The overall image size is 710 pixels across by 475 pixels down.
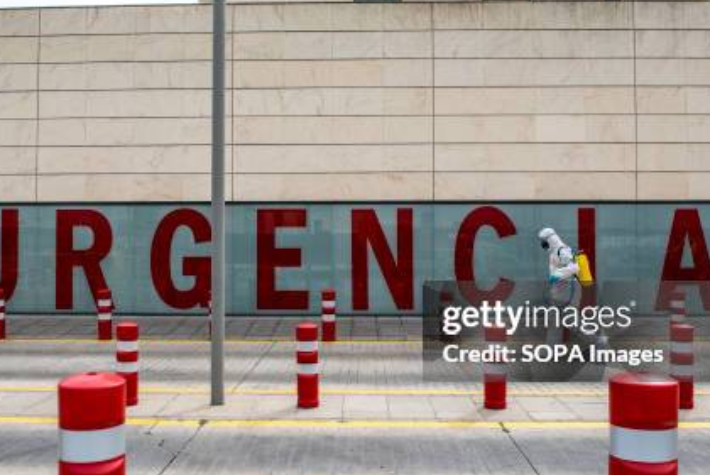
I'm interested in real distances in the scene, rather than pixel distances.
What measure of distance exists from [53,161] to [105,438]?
15.5m

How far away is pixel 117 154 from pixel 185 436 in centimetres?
1150

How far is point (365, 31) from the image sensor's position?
1673cm

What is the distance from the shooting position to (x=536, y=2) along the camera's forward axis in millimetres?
16829

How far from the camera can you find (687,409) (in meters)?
7.92

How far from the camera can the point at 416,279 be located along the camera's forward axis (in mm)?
16535

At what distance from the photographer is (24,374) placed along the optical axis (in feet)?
32.1

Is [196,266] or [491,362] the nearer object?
[491,362]

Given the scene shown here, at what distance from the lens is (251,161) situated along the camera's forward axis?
1661cm

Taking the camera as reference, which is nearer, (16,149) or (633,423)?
(633,423)

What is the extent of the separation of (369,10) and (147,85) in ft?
19.4

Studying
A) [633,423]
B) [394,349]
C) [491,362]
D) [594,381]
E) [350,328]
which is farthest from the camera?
[350,328]

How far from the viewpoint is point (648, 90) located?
16772 mm

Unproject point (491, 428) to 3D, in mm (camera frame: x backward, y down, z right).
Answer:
(-7157, 2002, 1424)

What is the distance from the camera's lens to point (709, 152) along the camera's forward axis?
16738mm

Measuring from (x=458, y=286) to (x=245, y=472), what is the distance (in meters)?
11.3

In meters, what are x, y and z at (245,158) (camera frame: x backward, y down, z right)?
(-16.60, -1.99, -2.73)

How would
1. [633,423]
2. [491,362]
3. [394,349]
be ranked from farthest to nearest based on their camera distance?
[394,349], [491,362], [633,423]

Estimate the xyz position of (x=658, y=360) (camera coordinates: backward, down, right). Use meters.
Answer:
(-11.47, 2.06, 5.07)

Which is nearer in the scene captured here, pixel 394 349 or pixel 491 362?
pixel 491 362

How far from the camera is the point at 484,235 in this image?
16.5 m

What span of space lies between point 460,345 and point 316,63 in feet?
26.6

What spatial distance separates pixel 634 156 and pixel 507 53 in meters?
4.02
